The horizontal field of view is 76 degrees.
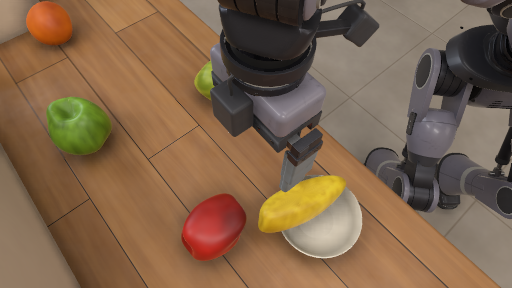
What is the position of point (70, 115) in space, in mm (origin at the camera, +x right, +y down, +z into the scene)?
(-352, -54, 623)

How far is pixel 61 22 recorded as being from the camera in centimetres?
78.7

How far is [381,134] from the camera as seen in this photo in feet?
5.03

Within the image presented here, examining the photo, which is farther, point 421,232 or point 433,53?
point 433,53

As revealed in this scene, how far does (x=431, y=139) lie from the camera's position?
88.4cm

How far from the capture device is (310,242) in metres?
0.59

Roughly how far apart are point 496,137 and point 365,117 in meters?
0.60

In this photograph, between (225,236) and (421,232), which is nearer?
(225,236)

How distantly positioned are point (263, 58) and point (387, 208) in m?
0.48

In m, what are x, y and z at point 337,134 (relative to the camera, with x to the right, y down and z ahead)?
(0.379, -0.044, 1.529)

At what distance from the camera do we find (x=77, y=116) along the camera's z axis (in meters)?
0.60

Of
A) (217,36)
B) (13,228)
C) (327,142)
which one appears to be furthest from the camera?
(217,36)

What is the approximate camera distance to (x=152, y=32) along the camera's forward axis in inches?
33.69

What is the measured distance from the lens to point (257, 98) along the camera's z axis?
248 millimetres

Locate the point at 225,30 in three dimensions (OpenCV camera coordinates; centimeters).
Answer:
(-2.0, -7.5, 21.7)

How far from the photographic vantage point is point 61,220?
0.61 meters

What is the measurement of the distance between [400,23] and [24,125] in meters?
1.91

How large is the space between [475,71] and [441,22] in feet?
4.45

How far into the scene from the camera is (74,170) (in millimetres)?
662

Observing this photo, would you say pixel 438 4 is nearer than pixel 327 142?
No

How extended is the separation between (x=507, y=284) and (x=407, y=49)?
1.20 metres

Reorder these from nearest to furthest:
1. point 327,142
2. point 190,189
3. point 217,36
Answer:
1. point 190,189
2. point 327,142
3. point 217,36

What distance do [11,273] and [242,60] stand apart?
1.283 ft
